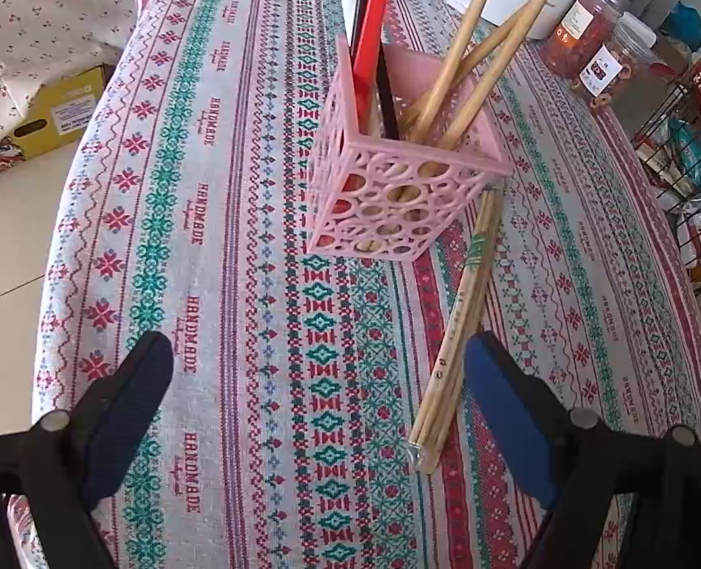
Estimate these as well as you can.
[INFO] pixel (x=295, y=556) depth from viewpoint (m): 0.164
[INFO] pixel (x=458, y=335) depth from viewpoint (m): 0.233
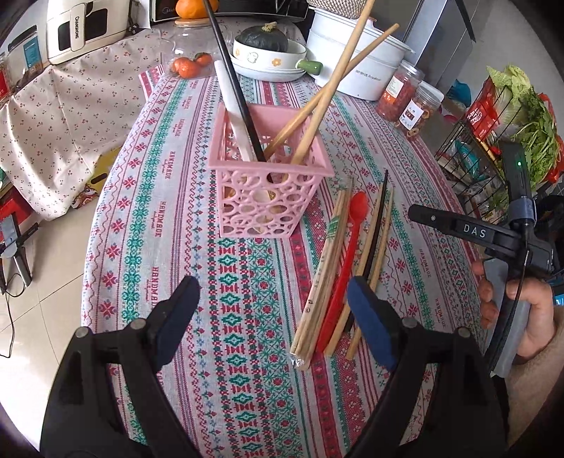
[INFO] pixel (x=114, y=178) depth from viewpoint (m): 0.206
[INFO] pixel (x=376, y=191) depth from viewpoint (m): 0.274
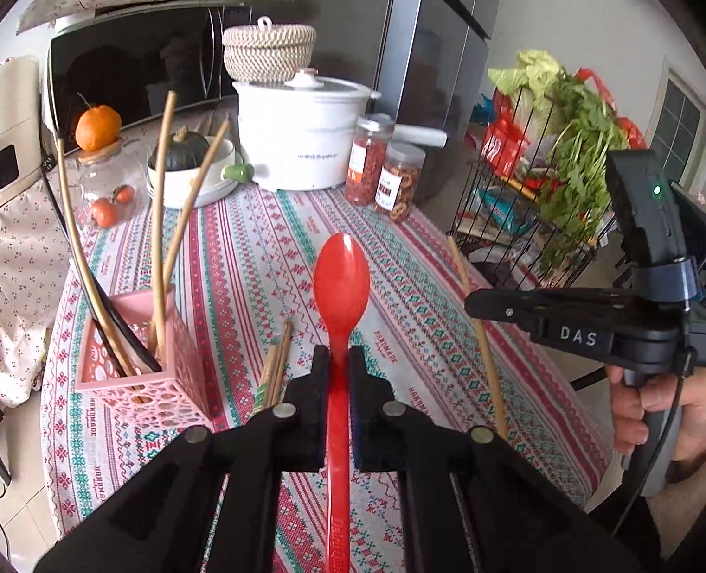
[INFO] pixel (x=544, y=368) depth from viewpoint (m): 0.288
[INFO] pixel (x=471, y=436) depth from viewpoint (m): 0.066
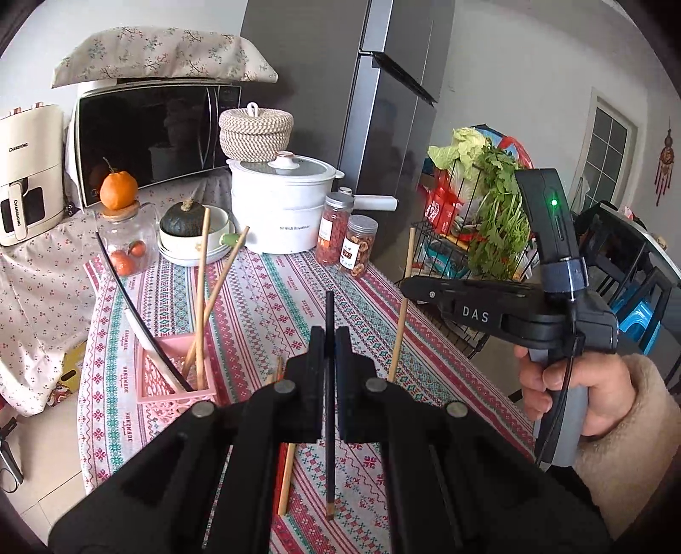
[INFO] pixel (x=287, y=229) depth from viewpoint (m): 0.511
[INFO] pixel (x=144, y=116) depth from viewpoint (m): 0.397
